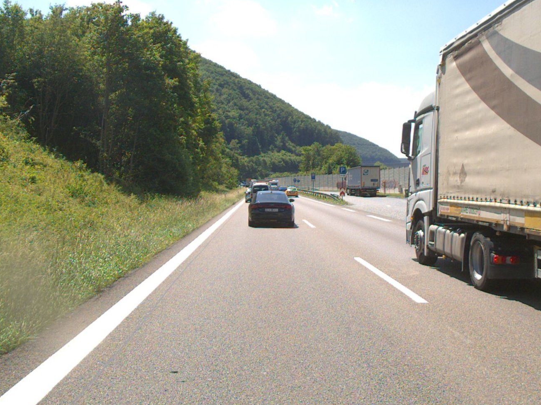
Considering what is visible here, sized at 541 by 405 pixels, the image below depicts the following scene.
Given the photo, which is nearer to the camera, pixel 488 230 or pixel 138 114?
pixel 488 230

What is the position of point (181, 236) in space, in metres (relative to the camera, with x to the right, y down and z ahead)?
(-2.71, 0.98, 20.35)

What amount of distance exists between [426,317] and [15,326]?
465 cm

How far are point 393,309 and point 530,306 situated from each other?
1.93m

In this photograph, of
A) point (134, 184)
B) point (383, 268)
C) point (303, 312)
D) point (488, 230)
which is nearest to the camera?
point (303, 312)

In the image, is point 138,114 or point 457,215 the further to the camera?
point 138,114

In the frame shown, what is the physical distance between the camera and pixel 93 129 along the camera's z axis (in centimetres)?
4702

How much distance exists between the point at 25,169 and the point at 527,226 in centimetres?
2328

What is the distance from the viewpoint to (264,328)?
7447 mm

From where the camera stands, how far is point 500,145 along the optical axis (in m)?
9.65

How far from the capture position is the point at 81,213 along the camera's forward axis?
21.7 metres

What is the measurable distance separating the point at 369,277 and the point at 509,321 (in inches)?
151

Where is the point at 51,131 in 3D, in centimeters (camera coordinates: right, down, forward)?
(-1613, -500, 4930)

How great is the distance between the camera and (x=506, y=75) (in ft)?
30.9

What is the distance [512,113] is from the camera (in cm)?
925

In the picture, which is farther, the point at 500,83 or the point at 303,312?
the point at 500,83

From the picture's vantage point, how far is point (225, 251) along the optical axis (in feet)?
53.4

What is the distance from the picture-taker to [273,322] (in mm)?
7654

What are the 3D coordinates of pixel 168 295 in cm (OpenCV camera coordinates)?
(-148, 128, 976)

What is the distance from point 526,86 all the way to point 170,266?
7.46 metres

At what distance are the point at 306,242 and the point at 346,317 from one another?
11189 millimetres

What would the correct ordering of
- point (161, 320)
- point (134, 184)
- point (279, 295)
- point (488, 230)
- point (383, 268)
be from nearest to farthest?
point (161, 320), point (279, 295), point (488, 230), point (383, 268), point (134, 184)

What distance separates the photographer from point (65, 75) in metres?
47.9
